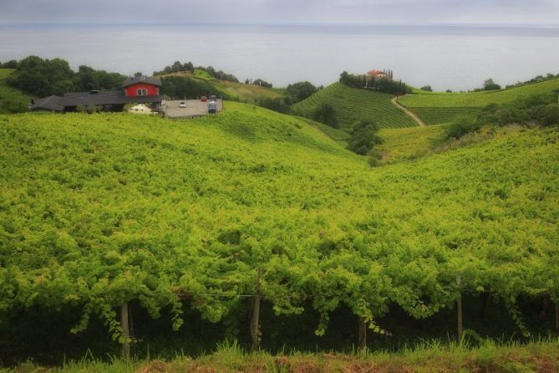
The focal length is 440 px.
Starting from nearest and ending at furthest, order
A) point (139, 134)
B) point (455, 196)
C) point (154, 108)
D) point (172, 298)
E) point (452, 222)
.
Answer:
point (172, 298) → point (452, 222) → point (455, 196) → point (139, 134) → point (154, 108)

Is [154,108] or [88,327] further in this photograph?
[154,108]

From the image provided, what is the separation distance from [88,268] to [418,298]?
25.7 ft

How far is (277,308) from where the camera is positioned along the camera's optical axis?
959 cm

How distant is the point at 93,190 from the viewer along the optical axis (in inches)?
730

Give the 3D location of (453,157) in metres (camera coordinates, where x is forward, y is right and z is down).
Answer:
(28.64, 11.42, -1.89)

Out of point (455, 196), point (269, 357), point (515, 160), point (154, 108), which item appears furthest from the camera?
point (154, 108)

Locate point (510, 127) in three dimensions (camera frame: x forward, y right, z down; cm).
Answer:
(3534, 1876, -478)

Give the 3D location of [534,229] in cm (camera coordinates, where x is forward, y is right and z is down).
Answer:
(1442, 843, 142)

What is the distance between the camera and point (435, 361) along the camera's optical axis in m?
8.24

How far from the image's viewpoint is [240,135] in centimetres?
3981

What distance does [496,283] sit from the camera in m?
10.9

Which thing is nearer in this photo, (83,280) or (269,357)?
(269,357)

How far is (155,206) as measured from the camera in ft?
53.7

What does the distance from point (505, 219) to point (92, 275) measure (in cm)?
1388

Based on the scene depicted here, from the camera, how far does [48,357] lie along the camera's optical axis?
9539mm

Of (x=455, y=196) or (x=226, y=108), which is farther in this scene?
(x=226, y=108)

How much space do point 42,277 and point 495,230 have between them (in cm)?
1339

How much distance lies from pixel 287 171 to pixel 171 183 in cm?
802

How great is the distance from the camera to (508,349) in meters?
8.67

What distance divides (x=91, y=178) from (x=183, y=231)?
8973 mm

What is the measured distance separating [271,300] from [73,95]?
5664 centimetres

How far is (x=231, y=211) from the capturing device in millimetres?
17703
